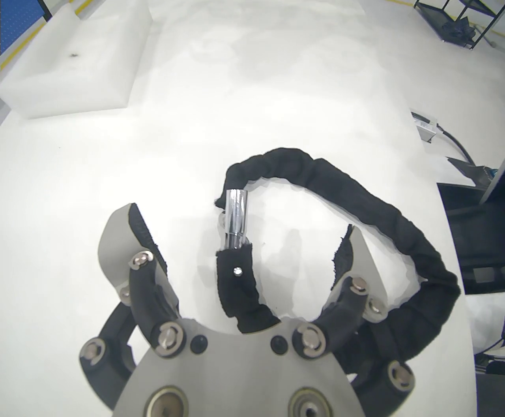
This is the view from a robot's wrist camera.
Input: The shiny metal cylinder, length end to end?
Output: Taking its longest dimension, the shiny metal cylinder measures about 0.047 meters.
Input: For a two-finger grasp, how wide is the shiny metal cylinder?
Output: Measured across, the shiny metal cylinder comes to 0.017 meters.
Input: Please tell me the depth of the black fabric-sleeved loop lock located at (416, 323) as seen from the camera.
Output: The depth of the black fabric-sleeved loop lock located at (416, 323) is 0.134 meters.
Input: I need the actual distance from the shiny metal cylinder located at (235, 209) to the black fabric-sleeved loop lock located at (416, 323), not the on-screen one.
Output: The Euclidean distance from the shiny metal cylinder located at (235, 209) to the black fabric-sleeved loop lock located at (416, 323) measures 0.164 meters.
